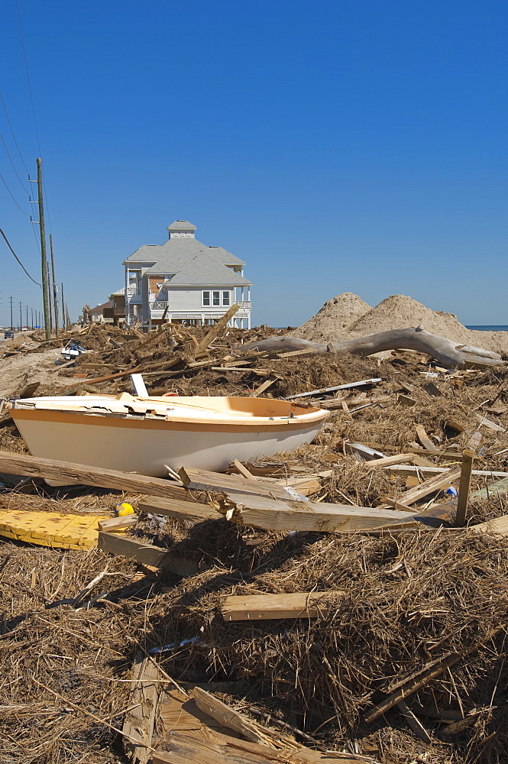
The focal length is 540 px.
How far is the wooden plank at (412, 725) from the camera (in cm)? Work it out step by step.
Edges: (399, 702), (429, 744)
Real size ~ 29.3 cm
Size in the image = sqrt((429 - 399)**2 + (744 - 702)**2) = 52 px
Depth = focal length * real size / size in the image = 540 * 29.3 / 52 = 304.3 cm
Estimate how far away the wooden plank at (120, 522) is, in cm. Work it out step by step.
Edges: (98, 527), (137, 519)
Real size ~ 36.9 cm
Size in the image = sqrt((137 - 98)**2 + (527 - 519)**2) = 40 px
Depth = focal length * real size / size in the image = 540 * 36.9 / 40 = 498.1 cm
